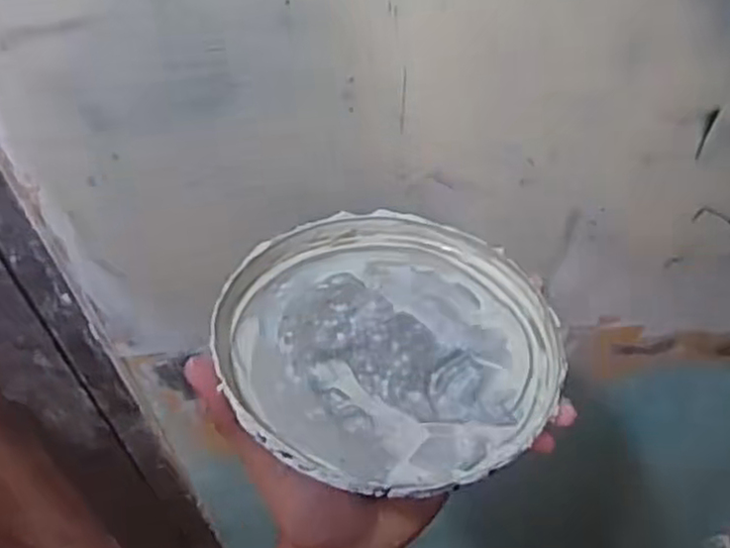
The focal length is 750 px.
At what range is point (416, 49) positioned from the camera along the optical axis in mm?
429

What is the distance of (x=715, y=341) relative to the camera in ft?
2.013

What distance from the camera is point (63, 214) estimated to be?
0.495 metres

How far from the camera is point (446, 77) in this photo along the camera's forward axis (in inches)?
17.42

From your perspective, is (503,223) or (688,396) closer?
(503,223)

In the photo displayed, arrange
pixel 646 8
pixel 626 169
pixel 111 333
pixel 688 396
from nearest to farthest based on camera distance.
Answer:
pixel 646 8, pixel 626 169, pixel 111 333, pixel 688 396

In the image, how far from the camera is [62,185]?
47.8 centimetres

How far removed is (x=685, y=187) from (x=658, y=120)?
0.206 feet

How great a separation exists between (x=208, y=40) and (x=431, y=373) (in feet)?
0.730

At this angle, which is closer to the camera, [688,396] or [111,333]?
[111,333]

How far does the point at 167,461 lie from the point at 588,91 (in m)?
0.481

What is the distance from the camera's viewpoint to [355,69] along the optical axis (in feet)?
1.433

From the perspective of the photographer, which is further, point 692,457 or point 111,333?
point 692,457

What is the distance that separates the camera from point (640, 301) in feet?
1.897

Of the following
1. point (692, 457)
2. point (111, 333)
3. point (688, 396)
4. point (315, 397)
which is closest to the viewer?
point (315, 397)

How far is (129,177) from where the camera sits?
0.477 metres

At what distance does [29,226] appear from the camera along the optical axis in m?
0.500

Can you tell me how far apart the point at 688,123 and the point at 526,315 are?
20.4cm

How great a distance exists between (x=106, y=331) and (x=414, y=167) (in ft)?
0.868

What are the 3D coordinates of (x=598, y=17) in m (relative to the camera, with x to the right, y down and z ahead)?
(0.131, -0.143, 0.422)

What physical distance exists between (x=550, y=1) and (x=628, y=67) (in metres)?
0.068

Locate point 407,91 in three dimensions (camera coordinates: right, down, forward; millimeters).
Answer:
(26, -107, 448)

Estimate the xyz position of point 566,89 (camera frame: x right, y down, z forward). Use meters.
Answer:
(0.120, -0.110, 0.450)
